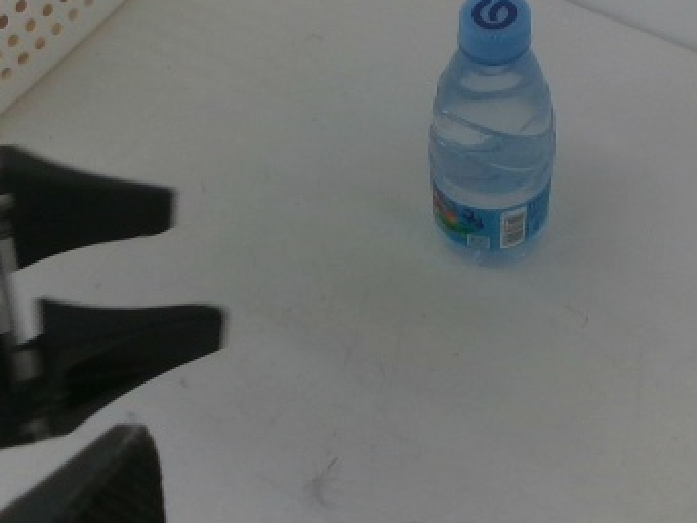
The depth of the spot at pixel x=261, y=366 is 50.2 cm.
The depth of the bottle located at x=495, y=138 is 42.6 cm.
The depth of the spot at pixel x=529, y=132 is 42.8 cm.
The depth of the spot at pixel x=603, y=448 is 46.0 cm.
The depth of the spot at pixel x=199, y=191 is 56.8 cm.
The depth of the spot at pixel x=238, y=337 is 51.3 cm.
